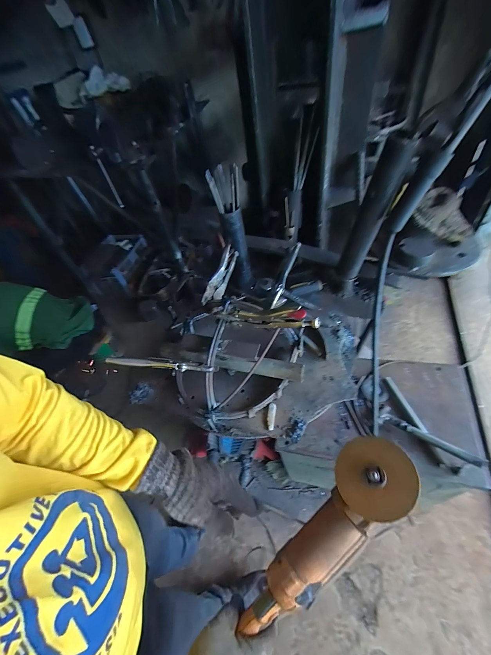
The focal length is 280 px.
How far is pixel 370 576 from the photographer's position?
95.3 cm

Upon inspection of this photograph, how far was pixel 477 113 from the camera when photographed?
0.387 m

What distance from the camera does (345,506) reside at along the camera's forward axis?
394 millimetres

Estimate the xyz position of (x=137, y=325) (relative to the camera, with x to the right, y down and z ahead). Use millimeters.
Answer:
(-683, -11, 1794)

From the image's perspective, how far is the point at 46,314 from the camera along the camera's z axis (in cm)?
132.8

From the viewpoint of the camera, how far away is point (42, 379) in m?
0.354

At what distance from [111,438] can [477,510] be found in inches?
50.61

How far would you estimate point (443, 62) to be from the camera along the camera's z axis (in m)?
1.278

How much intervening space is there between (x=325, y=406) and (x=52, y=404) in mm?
405

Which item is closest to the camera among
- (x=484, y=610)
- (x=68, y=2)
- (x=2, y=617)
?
(x=2, y=617)

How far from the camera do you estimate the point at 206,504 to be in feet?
1.279

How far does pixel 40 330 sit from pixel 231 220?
1170 millimetres

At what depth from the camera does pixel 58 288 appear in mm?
1902

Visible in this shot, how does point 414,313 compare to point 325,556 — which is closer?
point 325,556

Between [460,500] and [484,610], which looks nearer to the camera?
[484,610]

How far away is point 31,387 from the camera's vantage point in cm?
34.0

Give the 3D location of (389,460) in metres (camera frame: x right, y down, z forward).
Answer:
(0.192, 0.177, 0.379)

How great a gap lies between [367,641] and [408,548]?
0.962ft

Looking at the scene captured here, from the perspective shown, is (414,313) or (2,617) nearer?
(2,617)

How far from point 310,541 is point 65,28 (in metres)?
2.107

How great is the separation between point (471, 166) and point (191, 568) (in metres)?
1.930

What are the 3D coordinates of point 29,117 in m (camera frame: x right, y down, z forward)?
(-1.300, -1.267, 1.707)

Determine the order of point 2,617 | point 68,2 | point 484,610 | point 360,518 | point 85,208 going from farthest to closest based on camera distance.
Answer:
point 85,208, point 68,2, point 484,610, point 360,518, point 2,617
